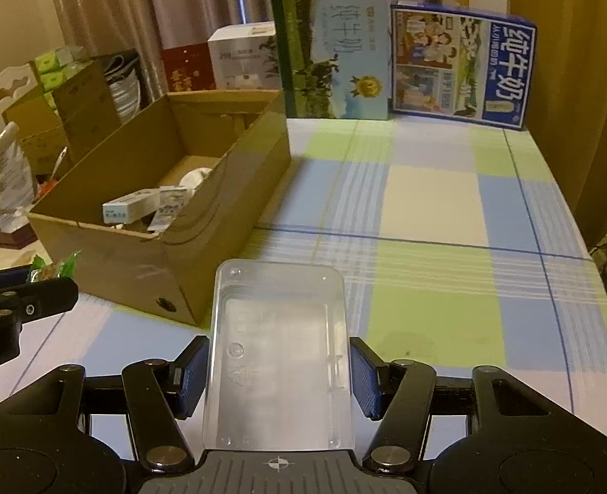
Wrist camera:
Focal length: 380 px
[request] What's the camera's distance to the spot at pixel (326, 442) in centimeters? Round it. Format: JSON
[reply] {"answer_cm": 11}
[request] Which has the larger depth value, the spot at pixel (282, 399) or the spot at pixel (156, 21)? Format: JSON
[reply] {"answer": "spot at pixel (156, 21)"}
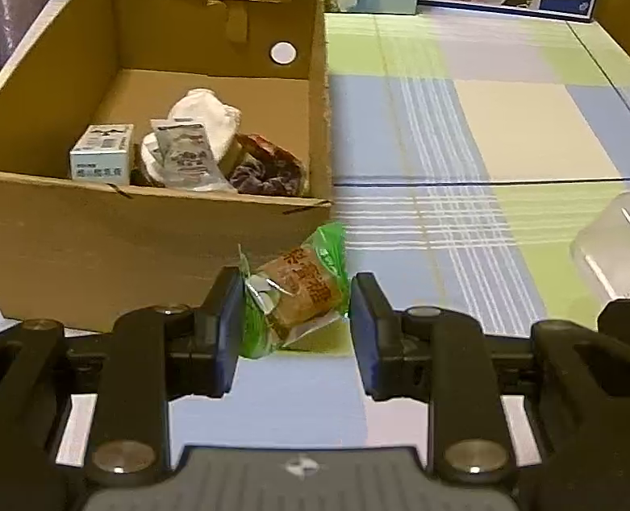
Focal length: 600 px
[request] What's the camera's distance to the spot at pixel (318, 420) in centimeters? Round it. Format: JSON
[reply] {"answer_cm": 36}
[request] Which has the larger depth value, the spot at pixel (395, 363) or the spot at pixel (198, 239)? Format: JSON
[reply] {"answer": "spot at pixel (198, 239)"}
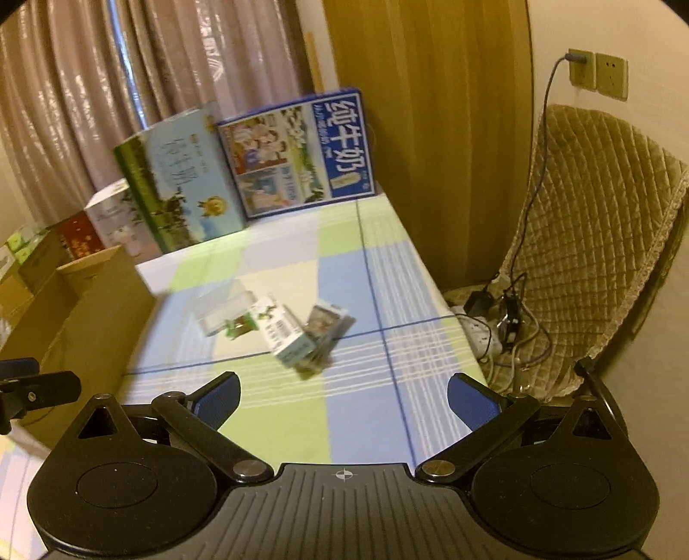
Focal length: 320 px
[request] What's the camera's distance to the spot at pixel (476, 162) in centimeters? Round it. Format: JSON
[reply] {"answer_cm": 73}
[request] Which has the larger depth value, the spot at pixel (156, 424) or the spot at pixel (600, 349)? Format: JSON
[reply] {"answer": "spot at pixel (600, 349)"}
